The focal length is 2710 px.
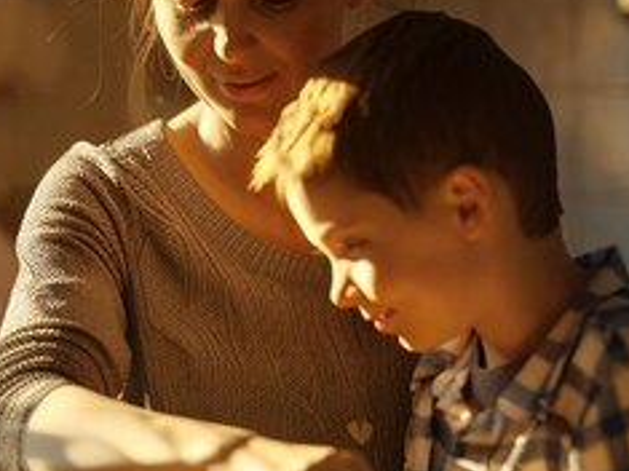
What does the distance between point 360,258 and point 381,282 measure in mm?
21

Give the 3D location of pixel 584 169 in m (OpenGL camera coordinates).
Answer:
(0.40, 0.10, -4.03)

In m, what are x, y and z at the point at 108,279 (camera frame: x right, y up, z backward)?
(-0.15, -0.03, -1.97)

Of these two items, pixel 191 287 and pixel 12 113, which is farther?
pixel 12 113

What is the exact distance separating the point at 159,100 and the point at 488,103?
70cm

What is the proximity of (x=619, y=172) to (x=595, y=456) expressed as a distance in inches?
93.1

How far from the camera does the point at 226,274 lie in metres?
2.03

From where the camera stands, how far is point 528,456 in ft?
5.66

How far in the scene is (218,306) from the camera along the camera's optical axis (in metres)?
2.03

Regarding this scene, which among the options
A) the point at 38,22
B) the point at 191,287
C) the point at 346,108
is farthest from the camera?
the point at 38,22

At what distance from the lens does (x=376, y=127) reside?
169 cm

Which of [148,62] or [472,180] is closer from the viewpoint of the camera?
[472,180]

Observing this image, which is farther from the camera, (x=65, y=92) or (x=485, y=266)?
(x=65, y=92)

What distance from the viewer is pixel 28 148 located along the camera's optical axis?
422 centimetres

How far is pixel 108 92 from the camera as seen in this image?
420 cm

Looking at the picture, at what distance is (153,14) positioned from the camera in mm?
2146

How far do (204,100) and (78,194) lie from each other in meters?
0.12

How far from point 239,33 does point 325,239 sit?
0.26m

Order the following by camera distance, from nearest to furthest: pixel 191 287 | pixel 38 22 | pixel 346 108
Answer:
pixel 346 108, pixel 191 287, pixel 38 22

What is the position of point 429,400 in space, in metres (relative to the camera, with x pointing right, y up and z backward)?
(0.08, -0.11, -1.86)

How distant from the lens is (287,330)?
203 cm

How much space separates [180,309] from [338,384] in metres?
0.13

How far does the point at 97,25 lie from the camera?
4263 millimetres
